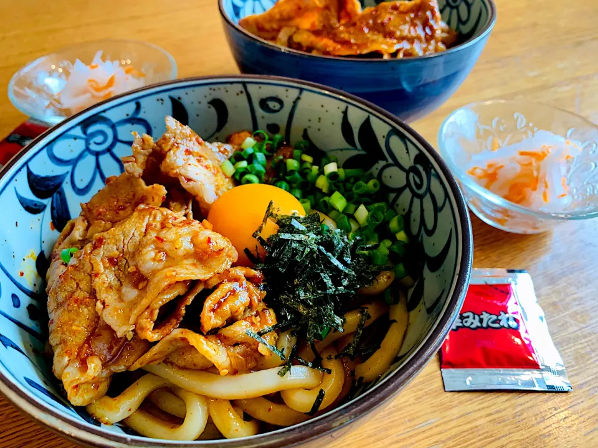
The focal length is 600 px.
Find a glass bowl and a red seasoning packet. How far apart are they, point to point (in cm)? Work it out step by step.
Glass bowl: at (59, 66), depth ≈ 35.8 cm
Red seasoning packet: at (501, 339), depth ≈ 24.1 cm
Gap across the image ≈ 26.4 cm
Depth gap = 35.8 − 24.1 = 11.7 cm
Total distance = √(gap across the image² + depth gap²) = √(26.4² + 11.7²) = 28.9 cm
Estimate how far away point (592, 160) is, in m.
0.297
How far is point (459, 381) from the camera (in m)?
0.230
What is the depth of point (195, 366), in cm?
21.3
